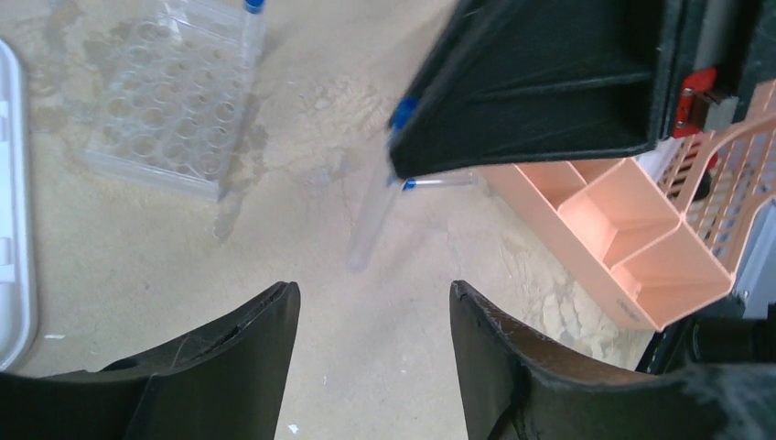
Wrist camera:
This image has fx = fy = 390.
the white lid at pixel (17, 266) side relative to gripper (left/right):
left
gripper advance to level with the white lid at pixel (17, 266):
5.0 centimeters
